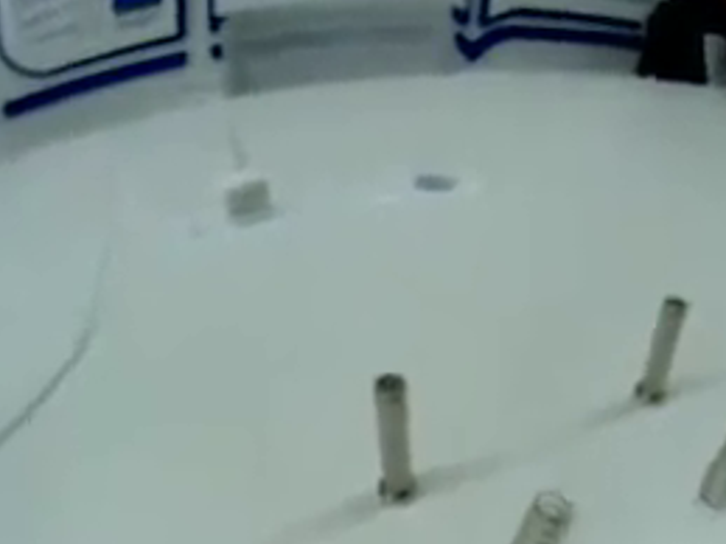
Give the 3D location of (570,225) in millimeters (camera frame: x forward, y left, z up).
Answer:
(457, -162, 41)

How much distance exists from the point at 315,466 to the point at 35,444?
164 mm

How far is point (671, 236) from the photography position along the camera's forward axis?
1.458ft

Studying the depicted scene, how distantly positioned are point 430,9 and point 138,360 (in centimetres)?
93.7

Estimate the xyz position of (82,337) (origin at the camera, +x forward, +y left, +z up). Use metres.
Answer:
(0.363, 0.187, -0.030)

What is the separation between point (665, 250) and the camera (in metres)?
0.42

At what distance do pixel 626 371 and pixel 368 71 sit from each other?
90.8cm

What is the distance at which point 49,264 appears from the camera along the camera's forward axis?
476mm

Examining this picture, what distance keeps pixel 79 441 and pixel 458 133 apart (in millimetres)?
552

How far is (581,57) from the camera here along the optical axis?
7.876ft

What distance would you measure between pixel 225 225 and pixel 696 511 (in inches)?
15.94

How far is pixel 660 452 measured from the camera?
0.24 metres

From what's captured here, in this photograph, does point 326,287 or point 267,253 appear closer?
point 326,287

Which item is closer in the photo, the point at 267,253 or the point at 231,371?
the point at 231,371

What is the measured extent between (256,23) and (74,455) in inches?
35.00

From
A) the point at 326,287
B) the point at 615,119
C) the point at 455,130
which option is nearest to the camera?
the point at 326,287

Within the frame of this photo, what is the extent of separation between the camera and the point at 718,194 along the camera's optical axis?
54.5 cm

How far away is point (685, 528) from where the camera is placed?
0.648 feet

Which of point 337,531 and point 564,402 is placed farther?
point 564,402

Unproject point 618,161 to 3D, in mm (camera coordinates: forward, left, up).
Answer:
(620, -273, 135)

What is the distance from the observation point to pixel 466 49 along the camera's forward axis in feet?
7.43

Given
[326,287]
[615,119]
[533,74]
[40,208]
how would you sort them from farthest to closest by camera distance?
[533,74] > [615,119] > [40,208] > [326,287]

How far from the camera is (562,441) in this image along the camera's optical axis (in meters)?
0.25
